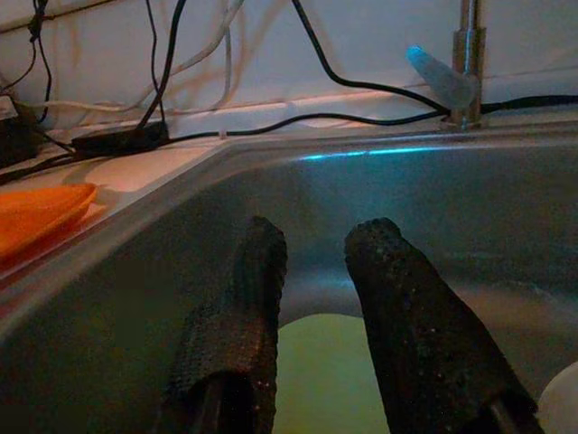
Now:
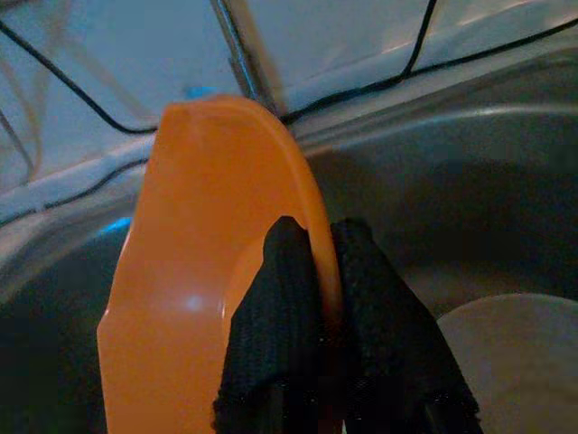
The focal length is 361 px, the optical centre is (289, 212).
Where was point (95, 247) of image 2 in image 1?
[271, 174]
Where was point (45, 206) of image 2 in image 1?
[226, 133]
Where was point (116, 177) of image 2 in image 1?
[290, 125]
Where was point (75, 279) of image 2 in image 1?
[248, 196]
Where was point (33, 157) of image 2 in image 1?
[229, 89]
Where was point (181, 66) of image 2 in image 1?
[395, 35]
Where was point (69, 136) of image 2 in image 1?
[266, 77]
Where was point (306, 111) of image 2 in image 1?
[503, 106]
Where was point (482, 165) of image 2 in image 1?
out of view
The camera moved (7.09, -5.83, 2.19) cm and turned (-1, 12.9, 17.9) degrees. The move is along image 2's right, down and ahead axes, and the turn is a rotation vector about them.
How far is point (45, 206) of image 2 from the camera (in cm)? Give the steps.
Match in image 1: (226, 133)
Lens distortion: small
Without the rotation = (226, 133) rotated by (1, -12.9, -17.9) degrees = (113, 159)
Parallax in x = 113 - 45 = 68 px
Pixels from centre = 113 - 289 = -176 px
Depth = (focal length * move right - pixels from centre * move ahead) / parallax = (361 * 7.09 - (-176) * 2.19) / 68 = (2559.49 - (-385.44)) / 68 = 2944.93 / 68 = 43.3 cm
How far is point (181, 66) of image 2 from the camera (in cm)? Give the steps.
Match in image 1: (395, 35)
Lens distortion: small
Without the rotation = (395, 35) rotated by (1, -12.9, -17.9) degrees = (254, 20)
Parallax in x = 254 - 181 = 73 px
Pixels from centre = 254 - 289 = -35 px
Depth = (focal length * move right - pixels from centre * move ahead) / parallax = (361 * 7.09 - (-35) * 2.19) / 73 = (2559.49 - (-76.65)) / 73 = 2636.14 / 73 = 36.1 cm
